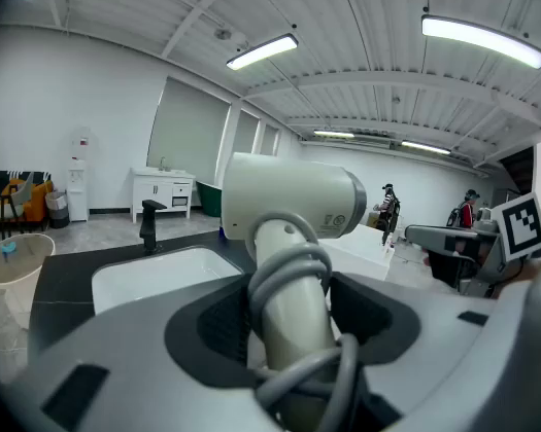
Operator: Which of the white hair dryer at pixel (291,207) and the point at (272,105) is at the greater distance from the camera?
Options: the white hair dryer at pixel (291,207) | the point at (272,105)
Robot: the point at (272,105)
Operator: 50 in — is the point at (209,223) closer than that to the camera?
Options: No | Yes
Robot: No
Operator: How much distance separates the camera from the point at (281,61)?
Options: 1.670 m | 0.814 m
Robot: 1.670 m
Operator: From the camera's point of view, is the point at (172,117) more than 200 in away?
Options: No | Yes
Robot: No
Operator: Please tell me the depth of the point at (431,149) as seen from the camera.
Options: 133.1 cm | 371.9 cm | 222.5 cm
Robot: 222.5 cm
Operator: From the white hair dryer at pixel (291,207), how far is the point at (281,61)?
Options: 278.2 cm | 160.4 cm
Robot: 278.2 cm
